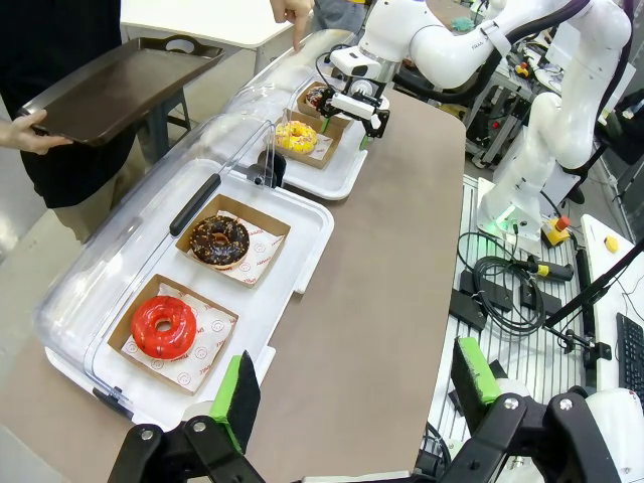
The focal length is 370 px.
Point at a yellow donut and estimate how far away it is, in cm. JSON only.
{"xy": [296, 136], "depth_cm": 75.2}
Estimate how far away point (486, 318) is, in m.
0.775
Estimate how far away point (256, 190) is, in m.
0.647
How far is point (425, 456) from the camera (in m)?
0.554
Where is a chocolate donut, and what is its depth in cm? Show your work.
Pixel: (219, 240)
Opposite edges: (194, 228), (246, 254)
Size in pixels = √((246 − 194)² + (254 − 228)²) = 58 px
Real size ≈ 9.3 cm
Distance from the camera = focal length × real size / size in pixels = 370 × 9.3 / 58 = 59.3 cm
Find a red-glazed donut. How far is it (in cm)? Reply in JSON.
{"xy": [168, 344], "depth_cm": 43.8}
